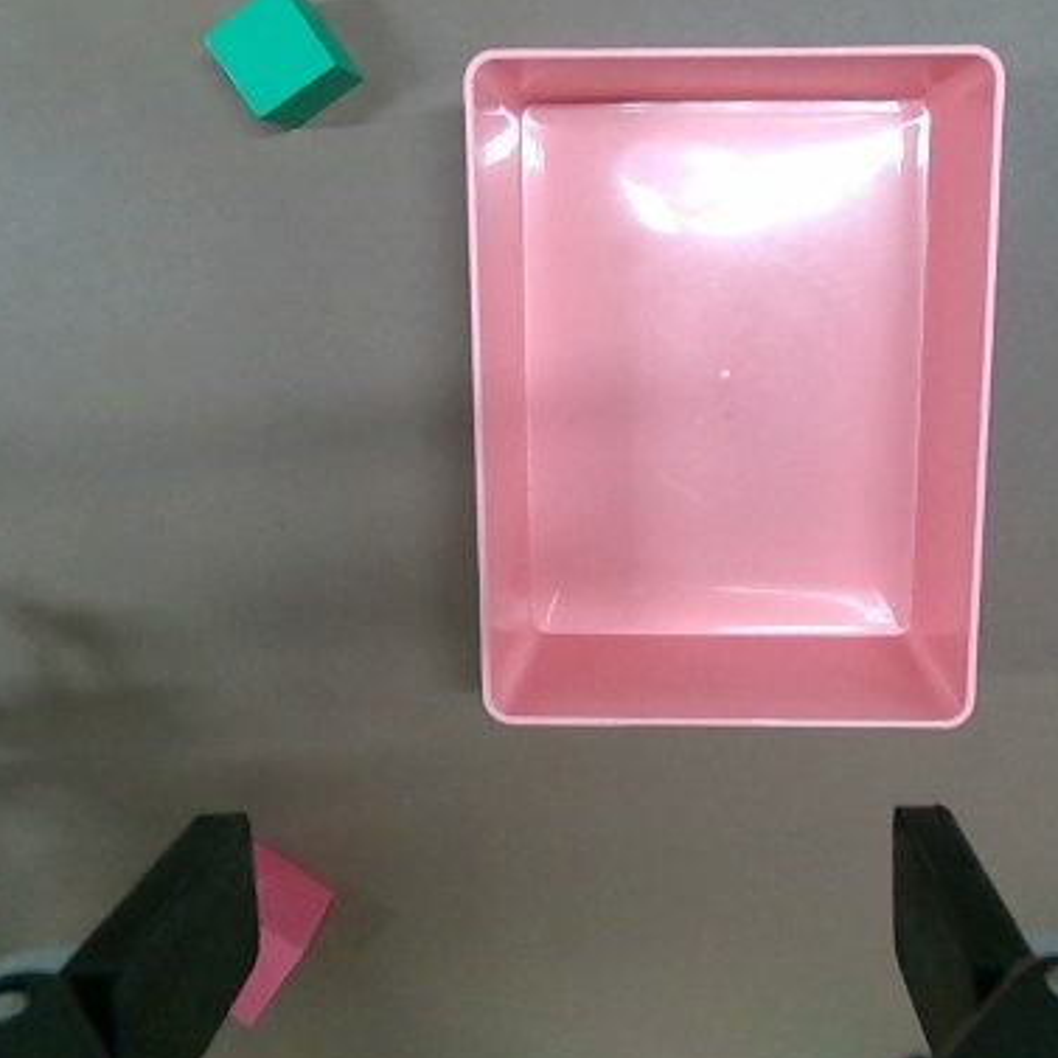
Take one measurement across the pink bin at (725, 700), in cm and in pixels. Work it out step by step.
Real size ≈ 24.4 cm
Opposite edges: (475, 388), (989, 388)
Apparent size = 989 - 475 = 514 px
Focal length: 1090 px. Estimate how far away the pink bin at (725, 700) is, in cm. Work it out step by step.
Depth = focal length × real size / apparent size = 1090 × 24.4 / 514 = 51.7 cm
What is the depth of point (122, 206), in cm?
60.3
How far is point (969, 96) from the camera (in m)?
0.510
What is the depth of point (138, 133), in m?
0.596
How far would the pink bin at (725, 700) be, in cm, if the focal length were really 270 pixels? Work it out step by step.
Depth = focal length × real size / apparent size = 270 × 24.4 / 514 = 12.8 cm
